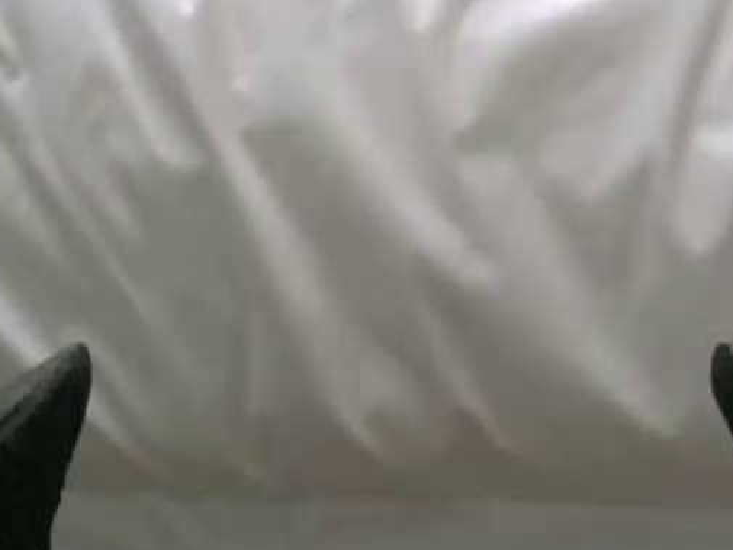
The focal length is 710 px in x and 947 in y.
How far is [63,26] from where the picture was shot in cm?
32.5

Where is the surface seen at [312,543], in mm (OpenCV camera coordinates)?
(-28, 104, 360)

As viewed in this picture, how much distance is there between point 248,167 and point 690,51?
0.610 ft

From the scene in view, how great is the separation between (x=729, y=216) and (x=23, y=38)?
312 mm

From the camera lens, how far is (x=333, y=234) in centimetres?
31.3

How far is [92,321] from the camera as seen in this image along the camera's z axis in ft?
1.114

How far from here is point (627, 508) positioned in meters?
0.328

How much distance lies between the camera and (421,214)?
12.09 inches

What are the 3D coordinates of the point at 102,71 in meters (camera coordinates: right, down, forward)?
(-0.119, -0.069, 0.323)

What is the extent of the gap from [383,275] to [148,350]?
118 millimetres

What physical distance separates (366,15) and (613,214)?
12.0 cm

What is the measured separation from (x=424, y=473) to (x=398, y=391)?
3.5cm

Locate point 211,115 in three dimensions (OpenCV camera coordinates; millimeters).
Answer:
(-69, -52, 317)

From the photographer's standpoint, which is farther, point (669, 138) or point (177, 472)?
point (177, 472)

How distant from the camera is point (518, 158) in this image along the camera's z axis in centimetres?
30.2

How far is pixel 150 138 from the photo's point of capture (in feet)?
1.055

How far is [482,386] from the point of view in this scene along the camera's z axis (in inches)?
12.43

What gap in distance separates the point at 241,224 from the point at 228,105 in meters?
0.039

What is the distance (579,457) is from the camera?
31.9 centimetres
